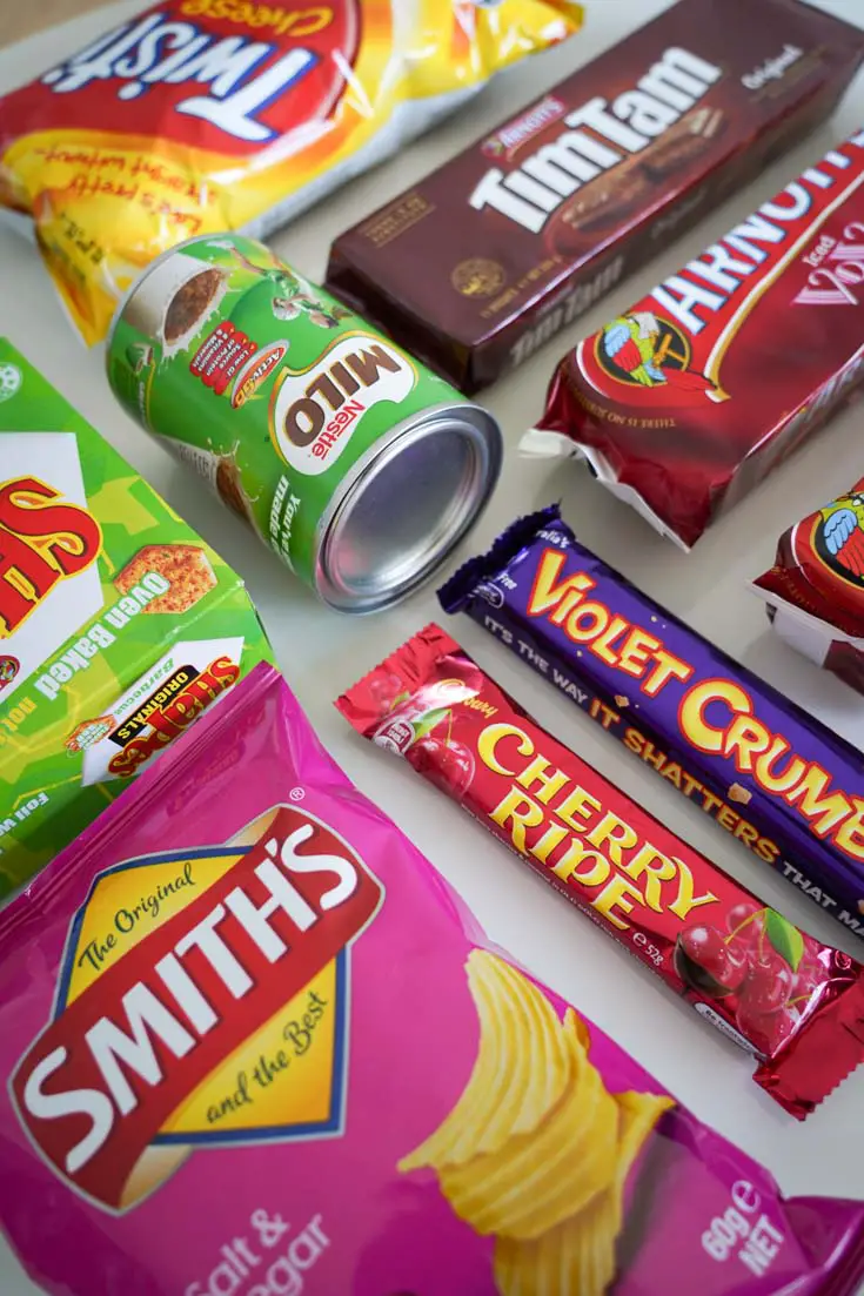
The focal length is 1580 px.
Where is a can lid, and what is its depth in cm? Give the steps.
Location: (409, 507)
Edge pixels: (330, 605), (487, 411)
Span in pixels = √((487 - 330)² + (605 - 411)²) = 250 px
True span ≈ 7.2 cm
Depth = focal length · true span / span in pixels = 1580 · 7.2 / 250 = 45.5 cm
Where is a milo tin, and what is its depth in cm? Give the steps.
Location: (302, 417)
Edge pixels: (139, 281), (450, 545)
Span in pixels = √((450 - 139)² + (545 - 281)²) = 408 px
True span ≈ 11.4 cm
Depth = focal length · true span / span in pixels = 1580 · 11.4 / 408 = 44.1 cm
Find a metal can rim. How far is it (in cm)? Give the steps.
Location: (379, 461)
Edge pixels: (325, 603), (486, 408)
Span in pixels = √((486 - 325)² + (603 - 408)²) = 253 px
True span ≈ 7.1 cm
Depth = focal length · true span / span in pixels = 1580 · 7.1 / 253 = 44.3 cm
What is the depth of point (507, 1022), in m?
0.387
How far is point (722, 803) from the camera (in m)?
0.439
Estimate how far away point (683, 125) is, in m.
0.522
